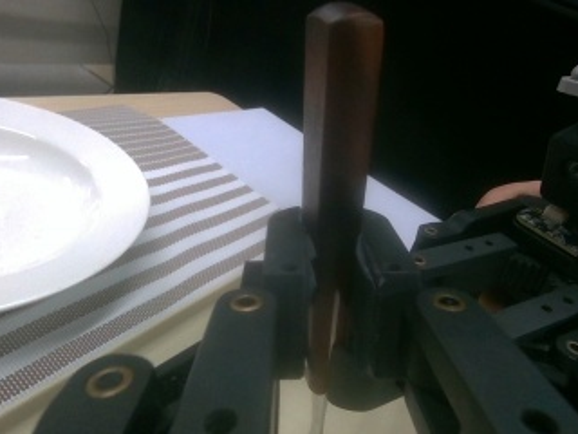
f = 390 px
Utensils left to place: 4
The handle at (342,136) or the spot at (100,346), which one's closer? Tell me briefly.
Closer: the handle at (342,136)
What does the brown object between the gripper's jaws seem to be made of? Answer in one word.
Wood
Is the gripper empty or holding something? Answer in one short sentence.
The gripper is holding something between its jaws.
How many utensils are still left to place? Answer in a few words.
4 utensils
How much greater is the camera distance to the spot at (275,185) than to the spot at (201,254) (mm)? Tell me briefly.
Around 131 mm deeper.
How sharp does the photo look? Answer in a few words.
Slightly soft and grainy.
